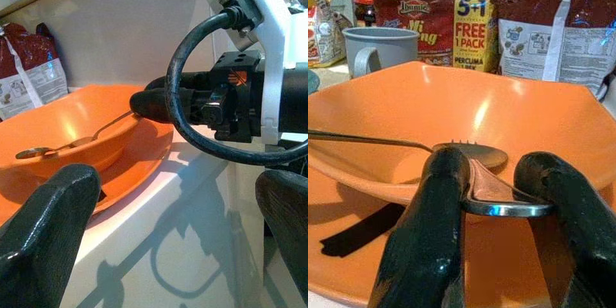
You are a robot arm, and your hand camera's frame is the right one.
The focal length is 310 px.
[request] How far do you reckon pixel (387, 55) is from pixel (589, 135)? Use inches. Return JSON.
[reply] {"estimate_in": 8.7}
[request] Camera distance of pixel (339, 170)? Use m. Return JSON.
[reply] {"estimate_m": 0.119}
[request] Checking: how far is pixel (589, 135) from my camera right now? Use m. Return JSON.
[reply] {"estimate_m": 0.182}
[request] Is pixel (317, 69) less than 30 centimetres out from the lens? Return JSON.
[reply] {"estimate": false}
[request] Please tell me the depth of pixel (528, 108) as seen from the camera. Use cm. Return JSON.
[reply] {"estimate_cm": 24.0}
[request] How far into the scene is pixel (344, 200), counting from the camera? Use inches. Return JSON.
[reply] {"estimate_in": 7.5}
